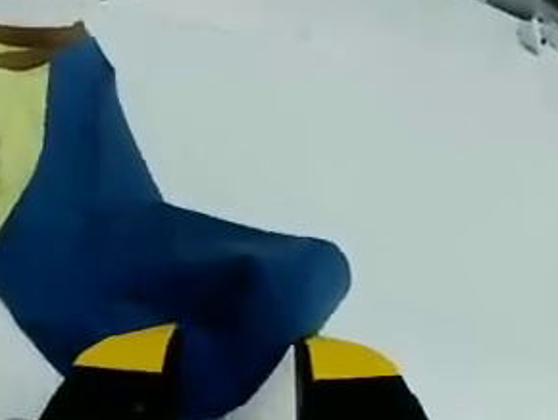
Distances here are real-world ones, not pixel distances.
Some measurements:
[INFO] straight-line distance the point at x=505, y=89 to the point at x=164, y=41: 40.7 cm
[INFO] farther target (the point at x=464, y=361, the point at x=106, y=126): The point at x=106, y=126
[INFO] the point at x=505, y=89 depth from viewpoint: 44.1 cm
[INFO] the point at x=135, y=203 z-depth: 19.8 cm
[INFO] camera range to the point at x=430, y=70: 41.6 cm
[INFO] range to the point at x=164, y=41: 33.3 cm
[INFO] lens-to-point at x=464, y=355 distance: 18.9 cm
